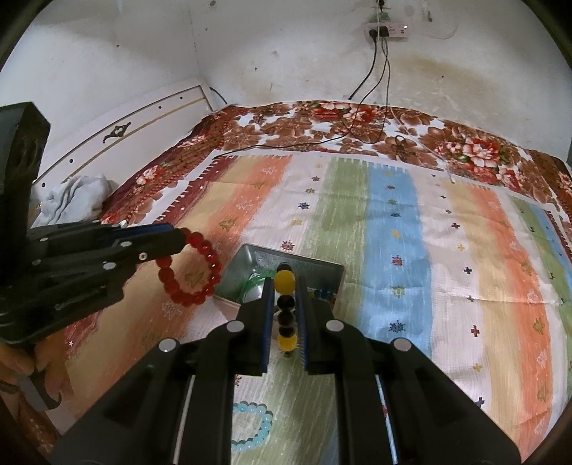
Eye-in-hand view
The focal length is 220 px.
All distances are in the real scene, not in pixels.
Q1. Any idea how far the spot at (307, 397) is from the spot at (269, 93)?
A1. about 116.7 cm

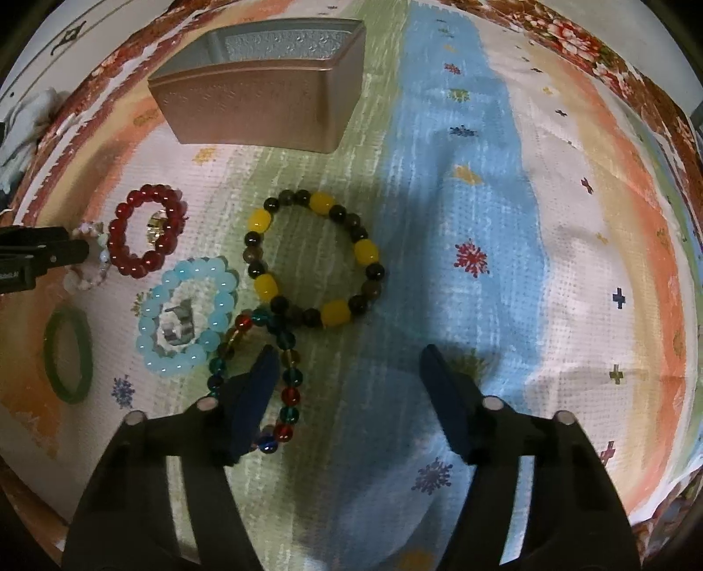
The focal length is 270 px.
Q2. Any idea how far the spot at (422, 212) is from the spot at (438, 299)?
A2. about 5.4 cm

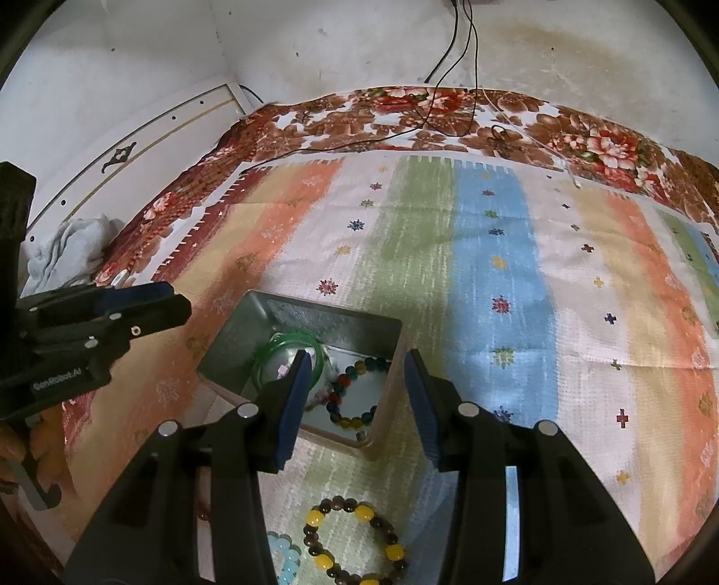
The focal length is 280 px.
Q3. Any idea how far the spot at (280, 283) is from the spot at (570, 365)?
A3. about 32.7 cm

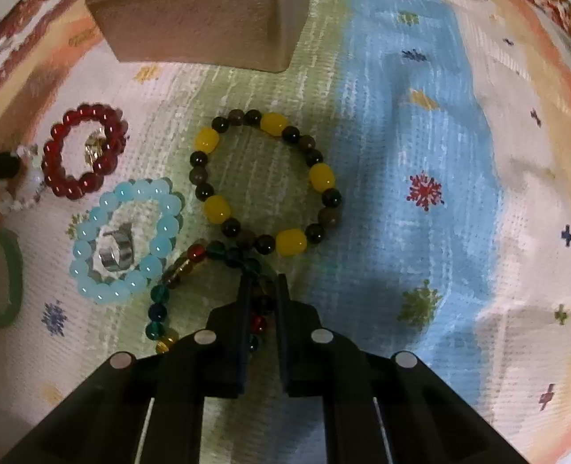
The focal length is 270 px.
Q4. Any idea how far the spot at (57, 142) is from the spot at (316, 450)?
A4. about 24.6 cm

